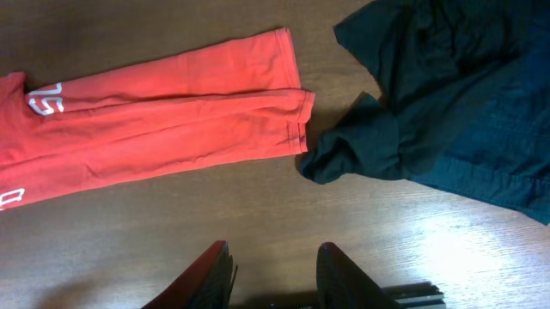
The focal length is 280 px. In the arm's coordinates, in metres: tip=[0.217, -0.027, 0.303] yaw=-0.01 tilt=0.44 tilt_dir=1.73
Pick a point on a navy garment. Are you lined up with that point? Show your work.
Navy garment: at (491, 168)
Spot straight below the gripper: (291, 179)
Gap right in the image ~ 0.265 m
Gap up in the image ~ 0.020 m
Image right, in the arm's axes = (cos(yaw), sin(yaw)) = (cos(-0.01), sin(-0.01)) = (1.000, -0.010)
Image up, in the arm's axes = (-sin(yaw), cos(yaw)) = (0.010, 1.000)
Move = gap right * image right + gap up * image up = 0.265 * (1.000, -0.010) + 0.020 * (0.010, 1.000) = (0.265, 0.017) m
Goal = tip + move = (0.217, -0.027) + (0.265, 0.017) = (0.482, -0.010) m
Length of the move = sqrt(0.265**2 + 0.017**2) = 0.266 m
Lined up (within 0.02 m)? 0.266 >= 0.02, so no
